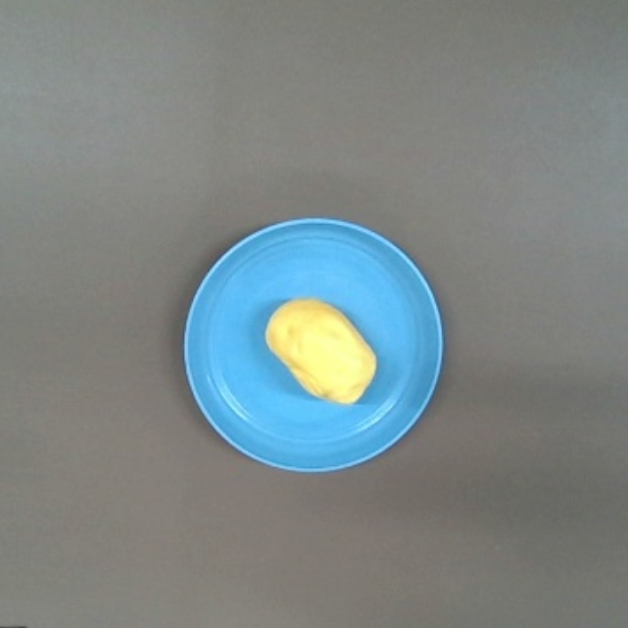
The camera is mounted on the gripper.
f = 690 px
**Question:** If someone claimed the potato is larger than the plate at pixel (336, 261), would they be in error?
**Answer:** Yes.

**Question:** Which would need a bigger patch of clear table to be put down, the plate at pixel (336, 261) or the potato?
**Answer:** The plate.

